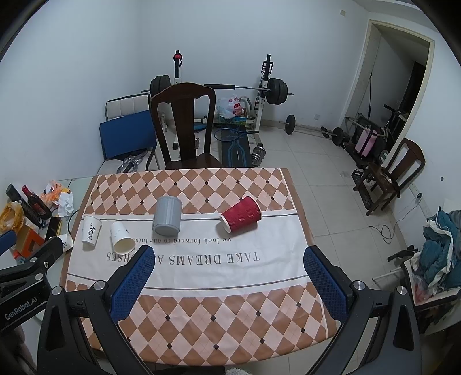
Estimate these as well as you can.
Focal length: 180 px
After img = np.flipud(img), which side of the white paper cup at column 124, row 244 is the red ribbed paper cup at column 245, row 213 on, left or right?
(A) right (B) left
A

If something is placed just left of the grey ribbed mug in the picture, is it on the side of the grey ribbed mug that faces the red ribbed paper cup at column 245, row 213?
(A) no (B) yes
A

